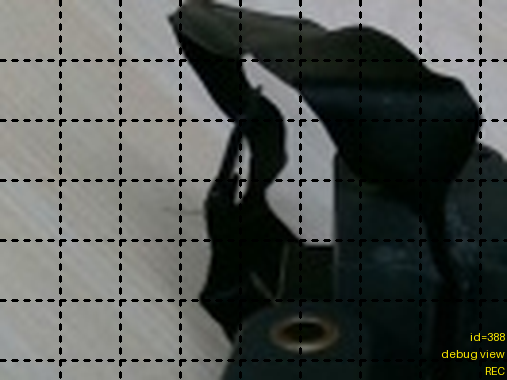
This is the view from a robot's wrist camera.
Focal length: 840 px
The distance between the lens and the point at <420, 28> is 247mm.
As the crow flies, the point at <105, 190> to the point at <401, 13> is 101mm.
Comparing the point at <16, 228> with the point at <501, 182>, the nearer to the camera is the point at <501, 182>.
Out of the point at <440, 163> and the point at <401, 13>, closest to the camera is the point at <440, 163>.
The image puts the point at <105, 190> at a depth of 231mm.
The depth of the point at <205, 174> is 233mm.
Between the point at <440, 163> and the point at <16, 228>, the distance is 160mm.
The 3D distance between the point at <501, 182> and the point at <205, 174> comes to 145mm.
